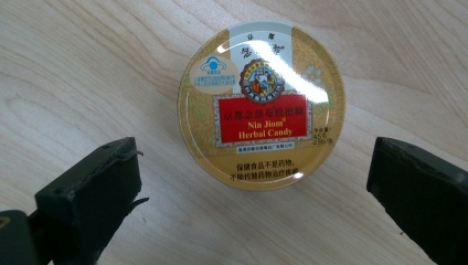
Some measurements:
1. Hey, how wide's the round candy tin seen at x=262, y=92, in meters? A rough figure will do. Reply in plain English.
A gripper closing on the round candy tin seen at x=262, y=92 needs an opening of about 0.07 m.
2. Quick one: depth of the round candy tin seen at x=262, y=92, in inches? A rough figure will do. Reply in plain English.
Seen from the camera, the round candy tin seen at x=262, y=92 lies at a depth of 4 in.
